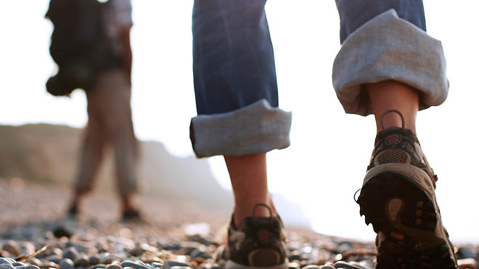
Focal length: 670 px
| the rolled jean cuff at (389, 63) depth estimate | 4.0 ft |
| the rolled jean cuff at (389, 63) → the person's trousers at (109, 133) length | 8.4 ft |
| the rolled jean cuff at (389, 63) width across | 0.7 ft |
